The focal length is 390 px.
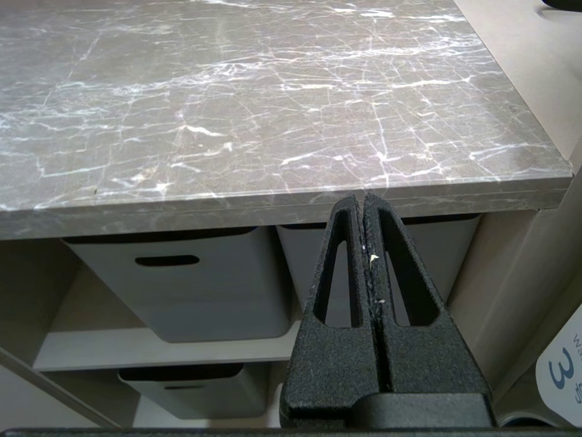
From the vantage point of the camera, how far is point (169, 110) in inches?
16.49

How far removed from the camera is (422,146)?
0.329 meters

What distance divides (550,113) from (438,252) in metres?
0.202

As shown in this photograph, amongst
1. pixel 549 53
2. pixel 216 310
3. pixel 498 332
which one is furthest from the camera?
pixel 216 310

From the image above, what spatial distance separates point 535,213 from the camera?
12.95 inches

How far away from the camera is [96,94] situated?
0.459m

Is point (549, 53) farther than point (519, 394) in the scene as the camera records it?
Yes

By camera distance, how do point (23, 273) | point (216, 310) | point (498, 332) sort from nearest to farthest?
point (498, 332) < point (216, 310) < point (23, 273)

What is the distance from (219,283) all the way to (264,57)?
0.296 metres

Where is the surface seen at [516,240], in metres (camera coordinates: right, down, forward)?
(0.225, 0.022, 0.370)

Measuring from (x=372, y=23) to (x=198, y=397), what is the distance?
0.779 meters

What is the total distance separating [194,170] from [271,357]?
0.424 metres

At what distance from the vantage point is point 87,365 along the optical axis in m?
0.694

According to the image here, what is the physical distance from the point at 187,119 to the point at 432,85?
25.4 cm

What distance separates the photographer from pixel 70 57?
0.537 meters

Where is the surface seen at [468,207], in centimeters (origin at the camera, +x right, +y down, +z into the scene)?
(14.9, -1.0, 31.6)

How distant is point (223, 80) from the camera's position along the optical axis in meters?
0.452

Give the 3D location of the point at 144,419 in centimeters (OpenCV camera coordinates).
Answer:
(-36.1, 49.6, 99.9)

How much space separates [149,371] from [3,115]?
1.763 ft

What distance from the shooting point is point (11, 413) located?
2.680ft

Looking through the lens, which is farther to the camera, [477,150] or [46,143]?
[46,143]

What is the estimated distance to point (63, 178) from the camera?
0.356m

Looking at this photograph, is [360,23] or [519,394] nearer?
[519,394]
